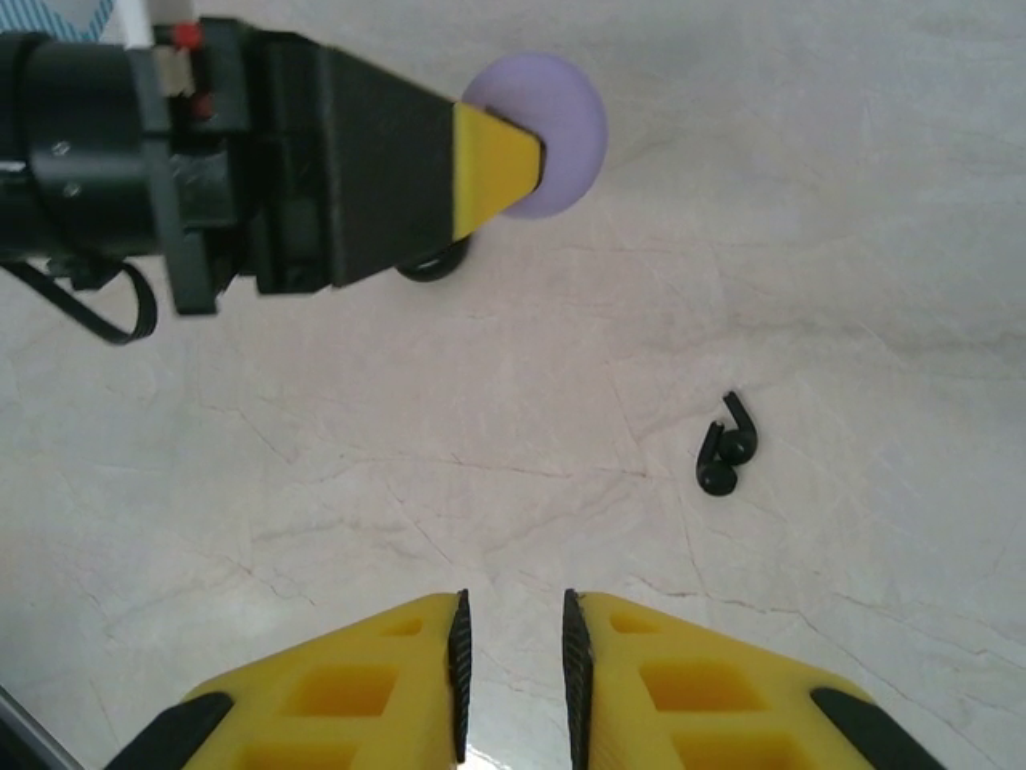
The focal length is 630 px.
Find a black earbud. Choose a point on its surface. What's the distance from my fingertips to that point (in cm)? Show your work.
Where the fingertips would meet: pixel (515, 624), depth ≈ 9.3 cm
Black earbud: pixel (735, 445), depth ≈ 26.9 cm
Ahead = object depth − fingertip depth = 26.9 − 9.3 = 17.6 cm
Right of the fingertips ≈ 9.7 cm
Down from the fingertips ≈ -1.0 cm
Total distance = √(ahead² + right² + down²) = √(17.6² + 9.7² + (-1.0)²) = 20.1 cm
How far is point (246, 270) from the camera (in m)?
0.159
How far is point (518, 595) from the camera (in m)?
0.300
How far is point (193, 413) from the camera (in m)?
0.420
